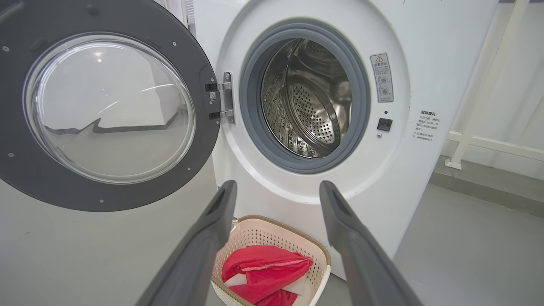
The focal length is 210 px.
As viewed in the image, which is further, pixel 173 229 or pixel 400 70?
pixel 173 229

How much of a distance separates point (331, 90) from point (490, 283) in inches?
31.67

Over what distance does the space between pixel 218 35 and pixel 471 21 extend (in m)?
0.498

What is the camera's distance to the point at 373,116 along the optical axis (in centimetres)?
39.8

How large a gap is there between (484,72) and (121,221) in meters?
1.754

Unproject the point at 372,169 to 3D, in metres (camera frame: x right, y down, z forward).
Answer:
(0.211, -0.002, 0.434)

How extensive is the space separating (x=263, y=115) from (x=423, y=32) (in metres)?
0.440

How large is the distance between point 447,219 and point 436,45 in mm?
840

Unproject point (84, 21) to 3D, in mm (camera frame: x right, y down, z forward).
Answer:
(-327, -262, 351)

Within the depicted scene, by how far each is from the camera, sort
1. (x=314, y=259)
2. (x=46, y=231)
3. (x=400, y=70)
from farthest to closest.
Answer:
(x=46, y=231) → (x=314, y=259) → (x=400, y=70)

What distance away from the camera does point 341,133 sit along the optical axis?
2.673 feet

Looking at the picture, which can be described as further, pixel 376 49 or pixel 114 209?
pixel 114 209

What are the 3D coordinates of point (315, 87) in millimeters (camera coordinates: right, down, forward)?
(176, -322, 811)

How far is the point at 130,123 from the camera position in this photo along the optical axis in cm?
44.8

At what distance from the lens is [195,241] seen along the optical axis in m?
0.070

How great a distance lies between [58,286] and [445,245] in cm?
127.5

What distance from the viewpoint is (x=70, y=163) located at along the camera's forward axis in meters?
0.410

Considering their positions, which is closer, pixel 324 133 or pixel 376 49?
pixel 376 49

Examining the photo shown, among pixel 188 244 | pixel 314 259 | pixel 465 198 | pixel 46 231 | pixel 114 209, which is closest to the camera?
pixel 188 244

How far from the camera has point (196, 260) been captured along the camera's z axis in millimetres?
64

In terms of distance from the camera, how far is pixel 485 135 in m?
1.034

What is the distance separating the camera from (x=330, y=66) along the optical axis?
2.380 ft

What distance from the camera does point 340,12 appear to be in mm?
361
